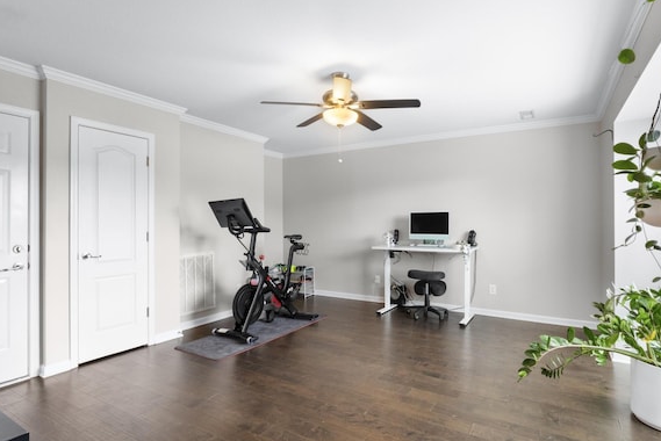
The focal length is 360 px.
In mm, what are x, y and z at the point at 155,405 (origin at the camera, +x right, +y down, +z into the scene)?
(-1204, 1273, 2530)

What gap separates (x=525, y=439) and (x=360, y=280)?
3.72m

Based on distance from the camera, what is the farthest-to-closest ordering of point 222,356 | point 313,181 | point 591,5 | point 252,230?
point 313,181 → point 252,230 → point 222,356 → point 591,5

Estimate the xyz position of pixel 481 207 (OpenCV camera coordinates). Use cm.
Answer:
(202, -18, 479)

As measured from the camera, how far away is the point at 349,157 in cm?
584

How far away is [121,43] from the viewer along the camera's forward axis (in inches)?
102

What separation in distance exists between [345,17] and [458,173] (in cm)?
322

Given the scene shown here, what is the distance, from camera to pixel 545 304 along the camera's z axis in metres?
4.41

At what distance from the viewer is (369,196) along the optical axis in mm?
5660

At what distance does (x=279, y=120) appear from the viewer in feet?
14.6

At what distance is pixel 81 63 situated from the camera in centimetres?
291

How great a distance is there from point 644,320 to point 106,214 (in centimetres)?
425

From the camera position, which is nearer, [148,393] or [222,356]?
[148,393]

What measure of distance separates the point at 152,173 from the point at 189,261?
1.19 metres

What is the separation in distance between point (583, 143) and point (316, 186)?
3.79 meters

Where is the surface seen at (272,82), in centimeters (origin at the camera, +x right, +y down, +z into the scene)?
(-52, -125, 327)

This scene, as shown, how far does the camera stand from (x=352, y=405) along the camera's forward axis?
250 centimetres

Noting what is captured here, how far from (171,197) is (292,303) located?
216cm

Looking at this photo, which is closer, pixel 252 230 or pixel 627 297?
pixel 627 297

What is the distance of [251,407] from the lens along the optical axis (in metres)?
2.48

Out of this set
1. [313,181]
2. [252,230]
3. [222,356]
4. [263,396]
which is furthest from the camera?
[313,181]

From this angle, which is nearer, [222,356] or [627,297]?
[627,297]

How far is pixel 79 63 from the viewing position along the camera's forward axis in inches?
114
